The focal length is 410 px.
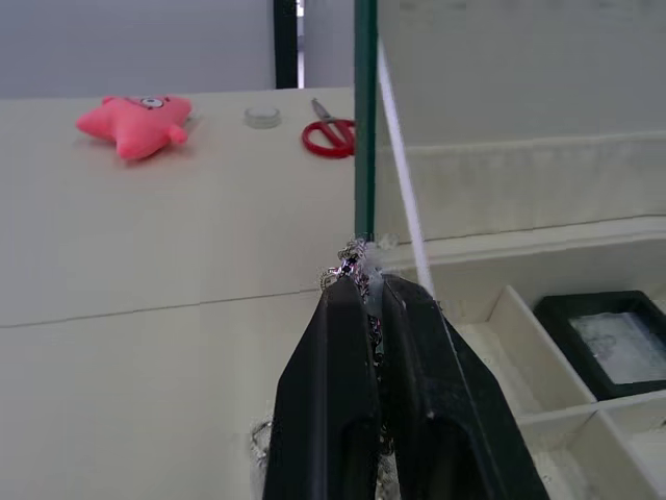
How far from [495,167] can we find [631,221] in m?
0.107

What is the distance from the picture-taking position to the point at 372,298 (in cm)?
9.4

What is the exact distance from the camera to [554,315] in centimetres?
24.8

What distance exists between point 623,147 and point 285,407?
10.67 inches

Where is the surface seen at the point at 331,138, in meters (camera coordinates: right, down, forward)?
(-0.001, -0.125, 0.465)

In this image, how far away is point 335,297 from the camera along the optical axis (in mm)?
82

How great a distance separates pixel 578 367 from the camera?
22.5 cm

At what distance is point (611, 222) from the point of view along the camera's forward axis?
264 mm

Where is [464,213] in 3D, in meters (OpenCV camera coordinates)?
(0.078, -0.021, 0.243)

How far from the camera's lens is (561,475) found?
0.189 metres

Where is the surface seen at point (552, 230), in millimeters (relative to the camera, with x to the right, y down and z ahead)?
(137, -11, 255)

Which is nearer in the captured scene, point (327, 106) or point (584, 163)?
point (584, 163)

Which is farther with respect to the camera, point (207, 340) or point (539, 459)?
point (207, 340)

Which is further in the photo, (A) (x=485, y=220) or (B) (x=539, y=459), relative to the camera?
(A) (x=485, y=220)

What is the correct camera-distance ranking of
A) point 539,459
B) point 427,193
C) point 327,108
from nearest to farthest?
point 539,459
point 427,193
point 327,108

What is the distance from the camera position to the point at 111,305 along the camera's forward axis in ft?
0.921

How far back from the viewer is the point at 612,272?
0.255m

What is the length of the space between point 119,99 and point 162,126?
0.224 feet

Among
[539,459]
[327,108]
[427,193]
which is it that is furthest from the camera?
[327,108]

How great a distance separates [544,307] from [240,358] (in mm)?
190

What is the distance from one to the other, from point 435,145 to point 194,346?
0.186 meters

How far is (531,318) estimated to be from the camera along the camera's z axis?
0.227m

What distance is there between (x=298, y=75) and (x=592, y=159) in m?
0.953
